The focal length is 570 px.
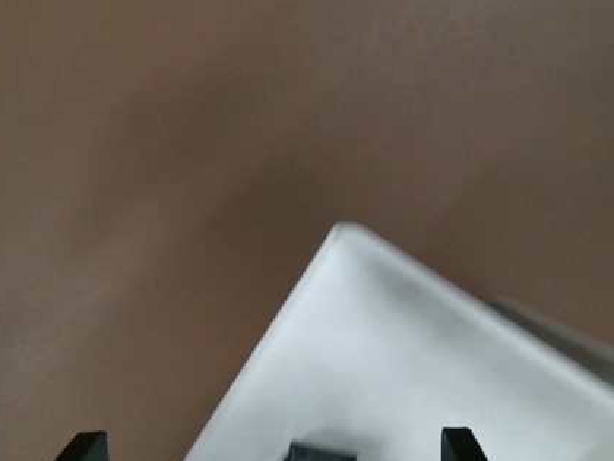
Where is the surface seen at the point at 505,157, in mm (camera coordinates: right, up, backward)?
(166, 61, -472)

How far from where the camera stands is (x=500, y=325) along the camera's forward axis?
25.7 cm

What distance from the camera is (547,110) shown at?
468 millimetres

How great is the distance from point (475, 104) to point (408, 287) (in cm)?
26.6

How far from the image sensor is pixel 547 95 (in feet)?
1.532

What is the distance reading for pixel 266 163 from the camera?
1.585 feet

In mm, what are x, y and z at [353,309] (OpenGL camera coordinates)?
(21, -37, -263)

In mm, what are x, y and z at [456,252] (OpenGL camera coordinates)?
(127, -19, -479)

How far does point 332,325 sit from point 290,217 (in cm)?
22.9

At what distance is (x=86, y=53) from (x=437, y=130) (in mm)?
306

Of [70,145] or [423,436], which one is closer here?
[423,436]

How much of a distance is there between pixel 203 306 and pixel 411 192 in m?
0.204

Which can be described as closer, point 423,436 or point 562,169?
point 423,436

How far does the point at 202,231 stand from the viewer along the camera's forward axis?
1.604 feet

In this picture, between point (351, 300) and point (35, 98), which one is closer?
point (351, 300)

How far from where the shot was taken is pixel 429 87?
1.549ft

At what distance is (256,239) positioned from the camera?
1.597 feet

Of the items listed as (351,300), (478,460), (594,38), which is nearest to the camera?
(478,460)

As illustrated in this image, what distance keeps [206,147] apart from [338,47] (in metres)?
0.139

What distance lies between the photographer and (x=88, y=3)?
1.584ft

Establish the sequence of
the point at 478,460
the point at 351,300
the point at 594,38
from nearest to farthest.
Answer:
1. the point at 478,460
2. the point at 351,300
3. the point at 594,38

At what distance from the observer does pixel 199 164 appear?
0.486 metres

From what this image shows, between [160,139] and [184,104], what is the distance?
37 mm
